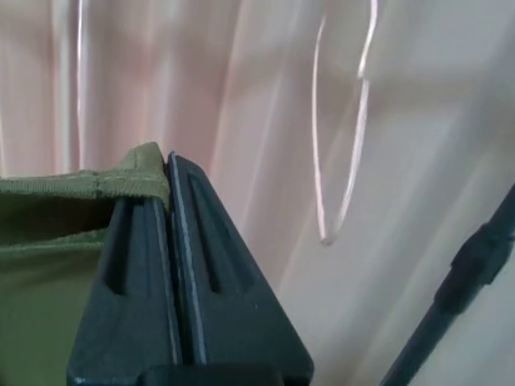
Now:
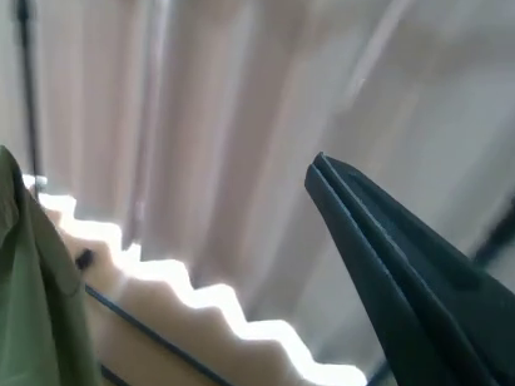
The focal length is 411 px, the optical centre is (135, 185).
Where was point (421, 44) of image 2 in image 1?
[340, 90]
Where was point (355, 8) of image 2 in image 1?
[273, 58]
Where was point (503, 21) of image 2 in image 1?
[410, 67]
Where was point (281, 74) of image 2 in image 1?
[209, 125]
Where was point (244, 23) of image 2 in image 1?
[167, 77]
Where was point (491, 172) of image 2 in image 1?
[422, 209]
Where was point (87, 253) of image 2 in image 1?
hidden
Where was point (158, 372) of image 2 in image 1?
out of view
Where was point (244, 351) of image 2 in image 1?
out of view
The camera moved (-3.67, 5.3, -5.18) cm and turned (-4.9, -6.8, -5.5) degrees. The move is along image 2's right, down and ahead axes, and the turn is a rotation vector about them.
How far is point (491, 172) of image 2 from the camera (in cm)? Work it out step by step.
In image 1: (422, 209)
Lens distortion: small
With the camera's turn undone = (422, 209) rotated by (4.9, 6.8, 5.5) degrees = (498, 207)
Parallax in y = 207 - 172 = 35 px
Pixels from centre = 207 - 185 = 22 px
Depth = (focal length * move down - pixels from centre * move ahead) / parallax = (411 * 5.3 - 22 * (-5.18)) / 35 = (2178.3 - (-113.96)) / 35 = 2292.26 / 35 = 65.5 cm
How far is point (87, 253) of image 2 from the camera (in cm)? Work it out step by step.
In image 1: hidden, so can't triangulate
Estimated depth: about 120.4 cm
